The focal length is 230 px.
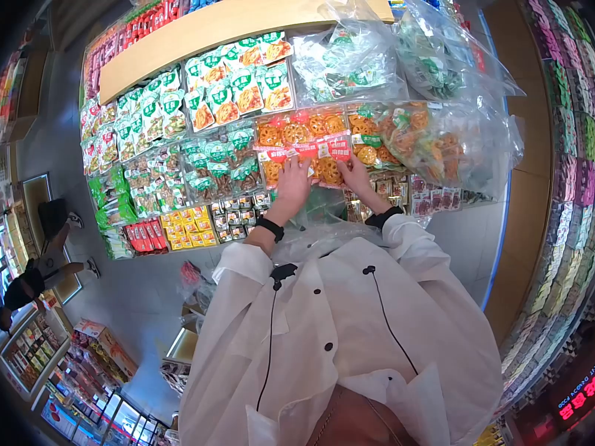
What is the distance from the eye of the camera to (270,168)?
2.105 ft

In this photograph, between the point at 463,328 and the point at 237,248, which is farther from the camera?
the point at 237,248

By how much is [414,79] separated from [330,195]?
518mm

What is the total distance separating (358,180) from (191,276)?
1698 millimetres

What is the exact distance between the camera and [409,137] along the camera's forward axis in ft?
1.687

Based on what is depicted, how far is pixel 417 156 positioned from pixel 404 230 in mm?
224

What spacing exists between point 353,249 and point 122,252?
1195 mm

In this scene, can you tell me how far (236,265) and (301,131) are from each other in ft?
1.308

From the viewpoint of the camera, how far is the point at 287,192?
1.768 feet

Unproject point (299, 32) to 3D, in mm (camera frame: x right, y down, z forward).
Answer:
(-4, -496, 437)

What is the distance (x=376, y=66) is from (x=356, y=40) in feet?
0.254

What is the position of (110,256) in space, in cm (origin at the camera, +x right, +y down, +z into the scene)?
(-114.5, 19.9, 102.2)

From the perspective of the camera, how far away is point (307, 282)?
0.384 m

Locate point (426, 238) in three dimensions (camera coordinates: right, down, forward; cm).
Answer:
(27.0, 3.2, 42.0)

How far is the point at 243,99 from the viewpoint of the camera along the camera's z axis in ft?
1.449

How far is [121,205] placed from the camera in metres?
0.747

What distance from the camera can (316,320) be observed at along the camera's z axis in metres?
0.282

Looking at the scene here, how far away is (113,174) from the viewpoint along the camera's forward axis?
0.697 metres

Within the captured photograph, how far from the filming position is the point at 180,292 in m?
1.707
